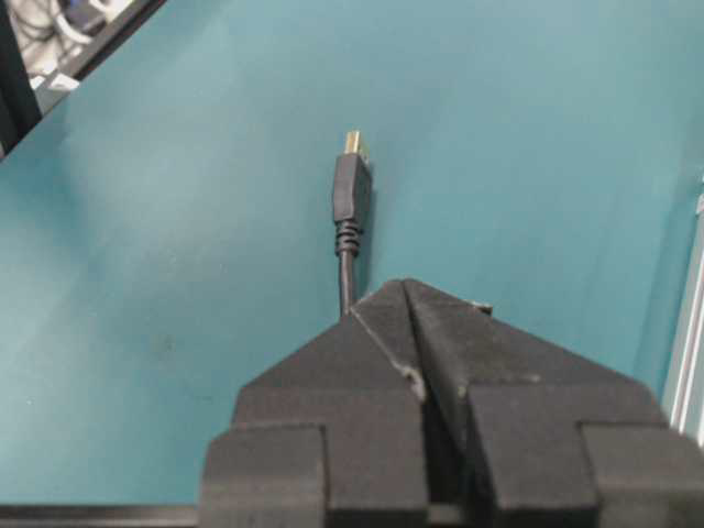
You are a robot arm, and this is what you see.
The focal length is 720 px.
From this vantage point, how far off is pixel 171,42?
A) 11.4 inches B) 6.1 inches
A
From the camera's point of view, is pixel 168,345 or pixel 249,183 farther away?
A) pixel 168,345 B) pixel 249,183
B
Looking at this photo, what's the depth of pixel 334,45?
A) 32.5 inches B) 7.1 inches C) 19.5 inches D) 11.8 inches
D
how far between pixel 171,42 and pixel 334,45
A) 2.6 inches B) 1.8 inches C) 1.3 inches
A
